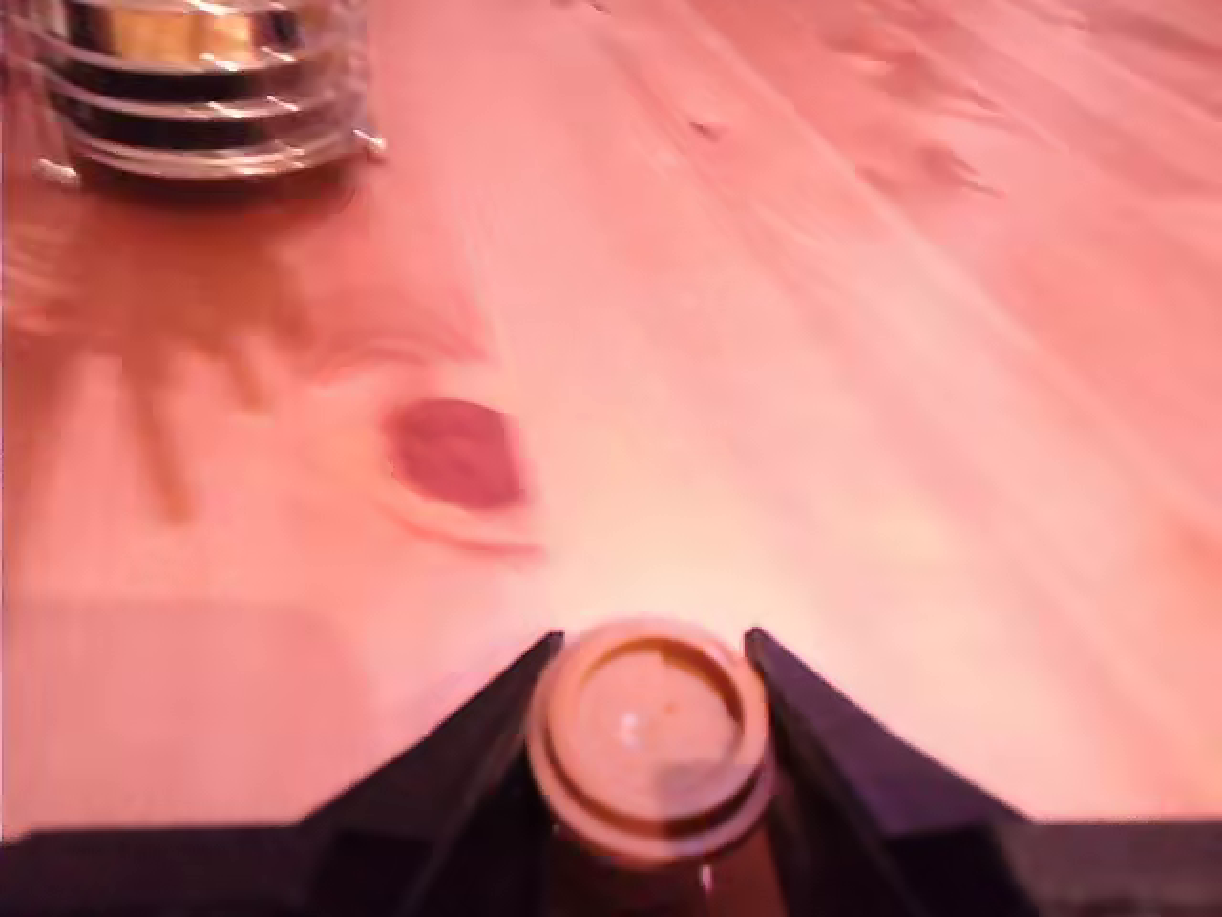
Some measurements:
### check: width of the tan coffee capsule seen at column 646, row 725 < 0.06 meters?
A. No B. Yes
B

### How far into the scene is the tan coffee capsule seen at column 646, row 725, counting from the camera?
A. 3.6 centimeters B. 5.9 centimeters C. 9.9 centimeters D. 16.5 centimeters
C

